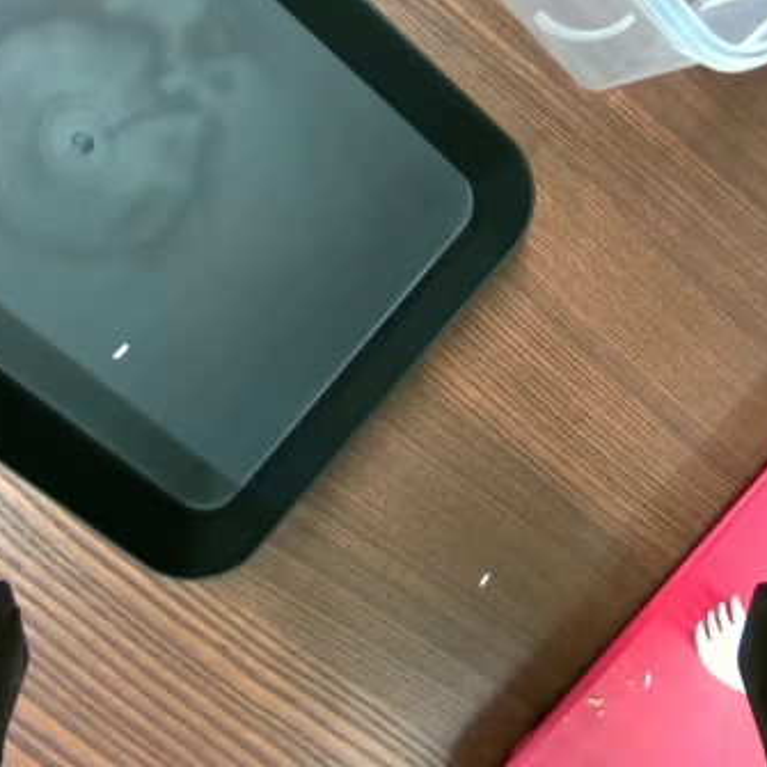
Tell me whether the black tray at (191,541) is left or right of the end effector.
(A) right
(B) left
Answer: B
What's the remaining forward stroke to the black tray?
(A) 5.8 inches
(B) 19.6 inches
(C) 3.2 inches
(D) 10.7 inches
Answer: A
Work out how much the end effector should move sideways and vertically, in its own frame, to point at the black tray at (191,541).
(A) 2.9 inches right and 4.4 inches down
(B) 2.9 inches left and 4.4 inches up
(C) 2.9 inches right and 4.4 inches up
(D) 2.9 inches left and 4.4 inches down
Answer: D
